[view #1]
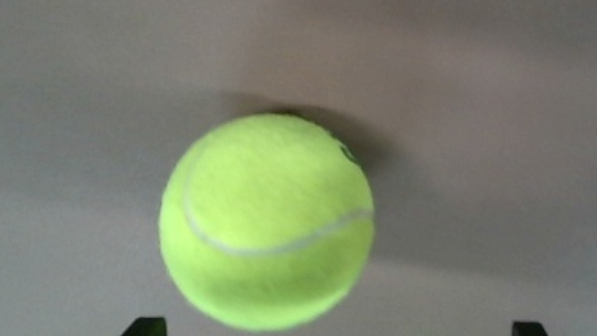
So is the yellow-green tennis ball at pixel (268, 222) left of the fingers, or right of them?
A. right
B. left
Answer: B
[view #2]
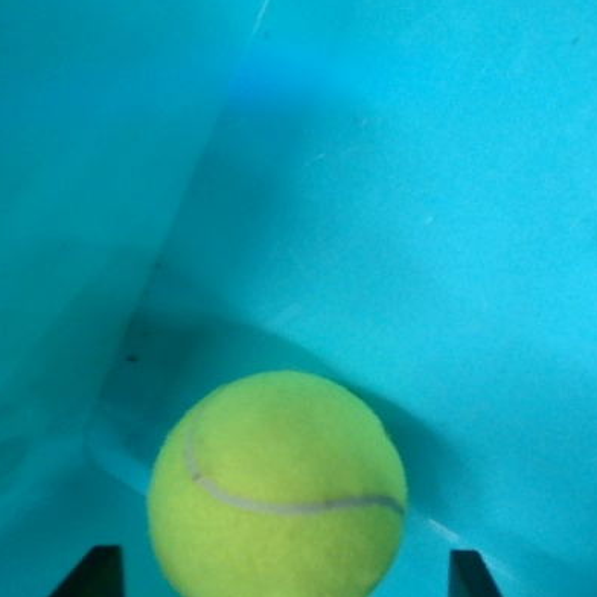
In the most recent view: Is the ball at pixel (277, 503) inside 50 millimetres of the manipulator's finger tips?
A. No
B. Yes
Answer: B
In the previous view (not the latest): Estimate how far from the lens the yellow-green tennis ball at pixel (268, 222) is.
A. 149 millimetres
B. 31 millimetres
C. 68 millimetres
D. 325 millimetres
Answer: A
